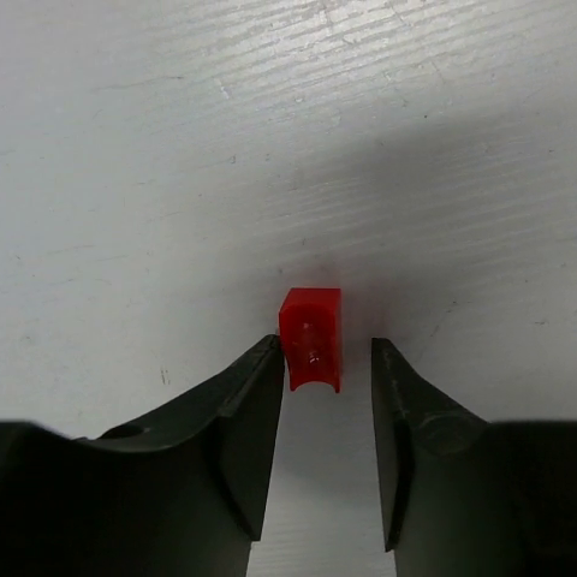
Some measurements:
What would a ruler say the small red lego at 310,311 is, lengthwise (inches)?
Roughly 1.1 inches at its longest.
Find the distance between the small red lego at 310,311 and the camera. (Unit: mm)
About 133 millimetres from the camera.
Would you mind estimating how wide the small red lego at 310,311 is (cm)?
Probably around 1.7 centimetres.
